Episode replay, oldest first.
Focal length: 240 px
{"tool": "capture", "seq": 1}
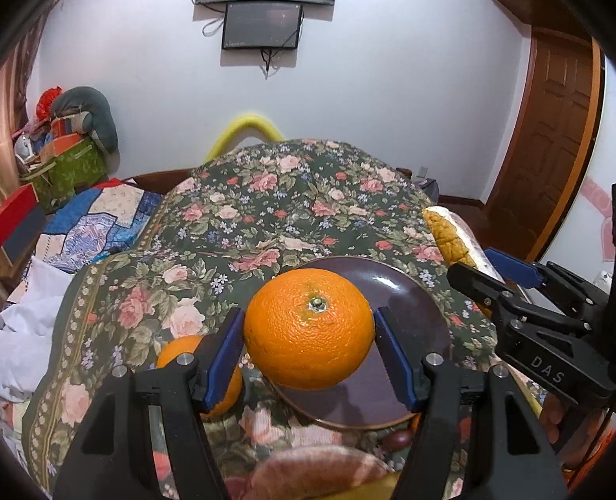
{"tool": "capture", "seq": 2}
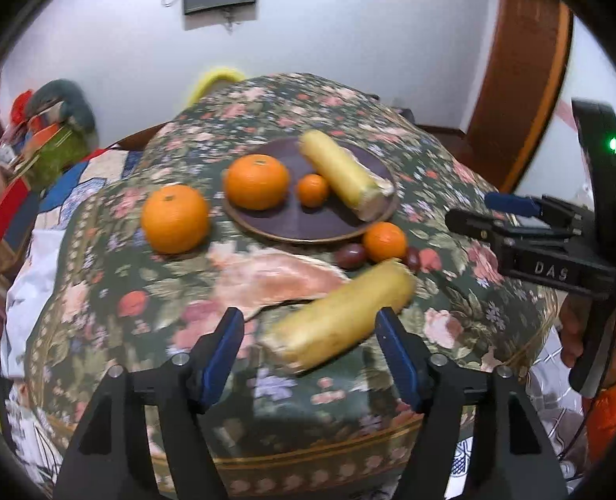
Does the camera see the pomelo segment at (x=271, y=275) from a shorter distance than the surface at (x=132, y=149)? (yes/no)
yes
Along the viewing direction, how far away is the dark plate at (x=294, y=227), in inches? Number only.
8.8
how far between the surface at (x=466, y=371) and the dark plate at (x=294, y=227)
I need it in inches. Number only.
7.2
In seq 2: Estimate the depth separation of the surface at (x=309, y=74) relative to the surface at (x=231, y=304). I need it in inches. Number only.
18.0
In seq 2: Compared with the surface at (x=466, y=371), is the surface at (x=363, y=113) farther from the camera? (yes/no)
yes
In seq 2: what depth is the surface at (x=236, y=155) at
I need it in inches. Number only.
12.0
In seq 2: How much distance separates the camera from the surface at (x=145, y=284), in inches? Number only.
6.7
